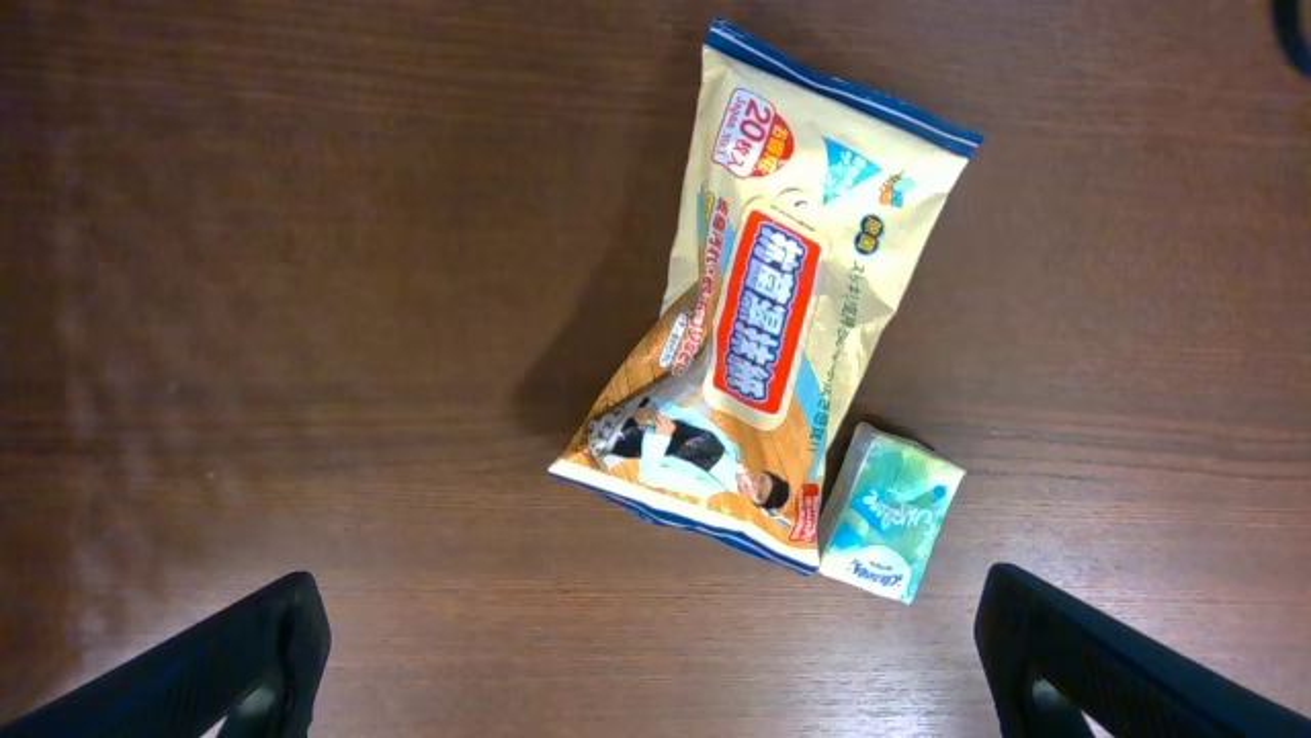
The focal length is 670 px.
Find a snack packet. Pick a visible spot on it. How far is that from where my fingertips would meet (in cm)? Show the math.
Where the fingertips would meet: pixel (650, 606), depth ≈ 9.5 cm
Snack packet: pixel (826, 167), depth ≈ 30.0 cm
Forward = object depth - fingertip depth = 30.0 - 9.5 = 20.5 cm
Right of the fingertips ≈ 7.7 cm
Down from the fingertips ≈ -12.6 cm
Total distance = sqrt(forward^2 + right^2 + down^2) = sqrt(20.5^2 + 7.7^2 + (-12.6)^2) = 25.3 cm
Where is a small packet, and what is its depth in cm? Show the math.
Pixel: (894, 490)
Edge pixels: (856, 585), (913, 442)
Span in pixels = sqrt((913 - 856)^2 + (585 - 442)^2) = 154 px
Actual span ≈ 7.4 cm
Distance = focal length * actual span / span in pixels = 670 * 7.4 / 154 = 32.2 cm
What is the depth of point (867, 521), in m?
0.316
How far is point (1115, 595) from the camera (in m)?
0.364
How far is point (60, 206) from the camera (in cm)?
30.3
